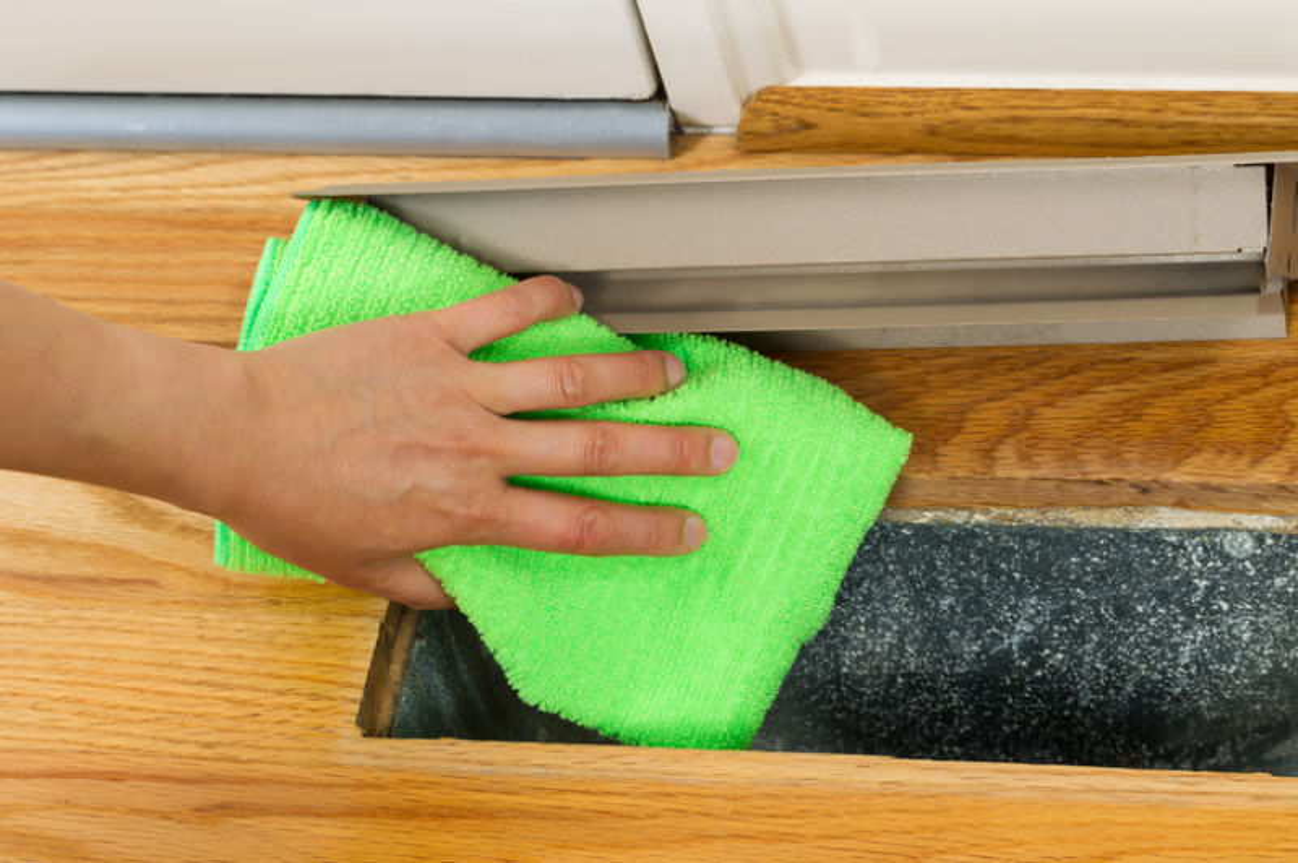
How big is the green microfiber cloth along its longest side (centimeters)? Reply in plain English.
That's around 22.5 centimetres.

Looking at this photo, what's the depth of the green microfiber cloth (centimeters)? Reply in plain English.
Depth: 63.2 centimetres.

